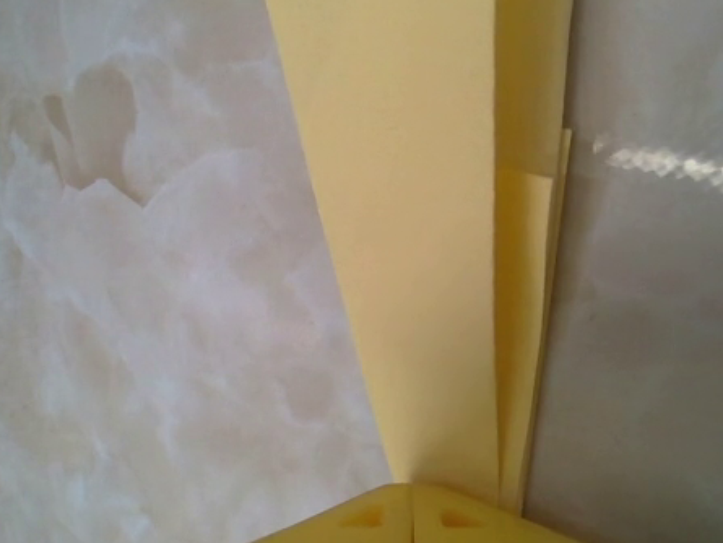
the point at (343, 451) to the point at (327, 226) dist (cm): 3.6
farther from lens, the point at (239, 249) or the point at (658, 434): point at (239, 249)
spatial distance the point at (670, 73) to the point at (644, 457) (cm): 4.2
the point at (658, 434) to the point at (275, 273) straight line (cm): 6.3
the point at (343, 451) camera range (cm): 10.2
